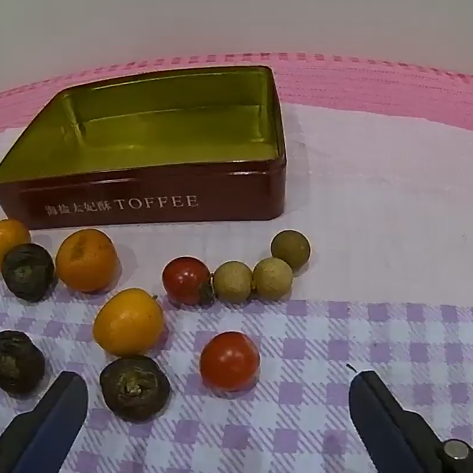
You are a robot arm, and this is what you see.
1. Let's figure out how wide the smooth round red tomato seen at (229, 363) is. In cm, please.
2.9
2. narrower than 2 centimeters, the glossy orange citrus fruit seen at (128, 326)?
no
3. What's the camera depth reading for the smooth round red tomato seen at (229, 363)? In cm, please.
17.0
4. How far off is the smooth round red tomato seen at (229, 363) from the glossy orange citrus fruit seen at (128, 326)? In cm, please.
5.6
